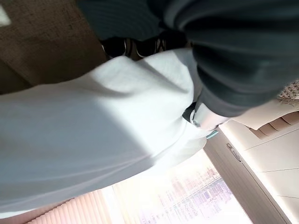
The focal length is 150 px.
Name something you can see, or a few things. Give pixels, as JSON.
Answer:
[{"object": "white cloth", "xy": [93, 126]}, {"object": "dark cover", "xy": [233, 56]}]

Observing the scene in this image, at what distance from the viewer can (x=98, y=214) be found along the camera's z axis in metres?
1.62
